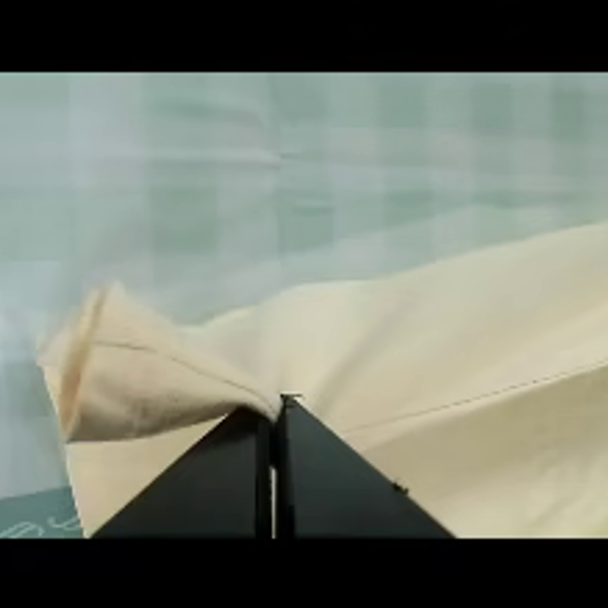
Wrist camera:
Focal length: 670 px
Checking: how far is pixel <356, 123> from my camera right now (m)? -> 0.438 m
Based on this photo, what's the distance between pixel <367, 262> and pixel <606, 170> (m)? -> 0.246 m
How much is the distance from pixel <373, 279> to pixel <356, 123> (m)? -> 0.102 m
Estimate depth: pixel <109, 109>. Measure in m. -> 0.363 m
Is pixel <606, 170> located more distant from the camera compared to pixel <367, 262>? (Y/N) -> Y
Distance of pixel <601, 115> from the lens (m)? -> 0.549 m
